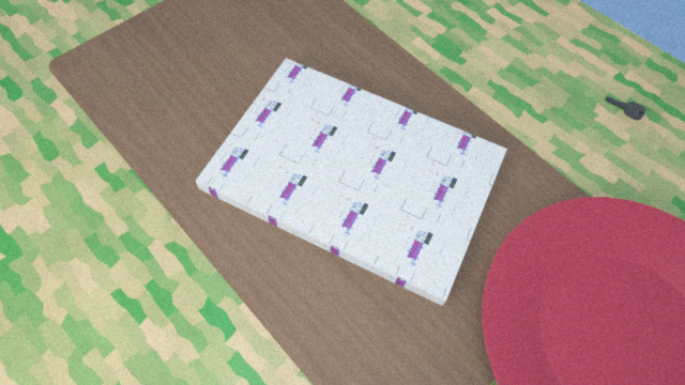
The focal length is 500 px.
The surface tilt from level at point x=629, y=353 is 0°.
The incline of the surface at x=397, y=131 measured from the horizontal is 0°.
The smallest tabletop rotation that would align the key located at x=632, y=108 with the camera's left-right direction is 33°.
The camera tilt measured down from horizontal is 62°.
